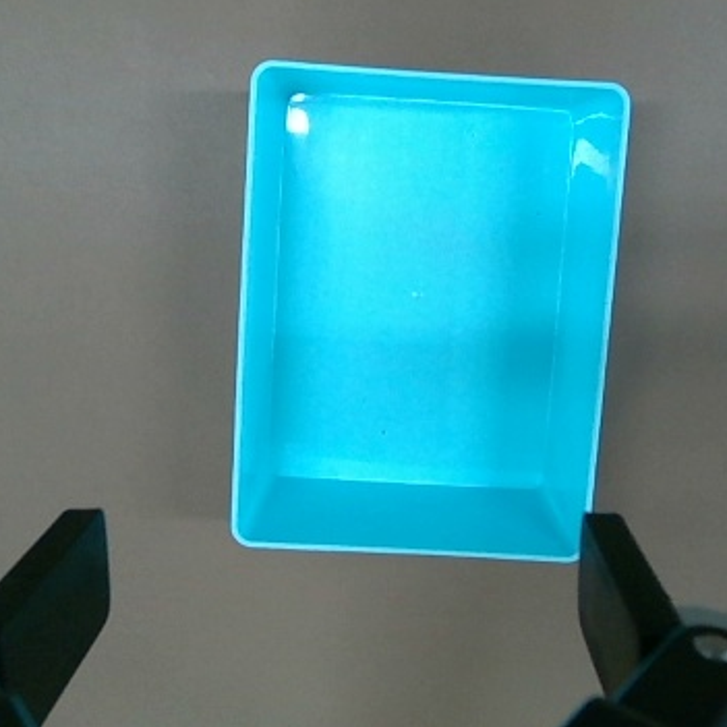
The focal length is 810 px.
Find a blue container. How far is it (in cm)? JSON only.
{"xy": [431, 214], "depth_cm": 61.9}
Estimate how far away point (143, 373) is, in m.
0.626
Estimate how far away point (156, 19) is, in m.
0.598
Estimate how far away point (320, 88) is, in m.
0.581
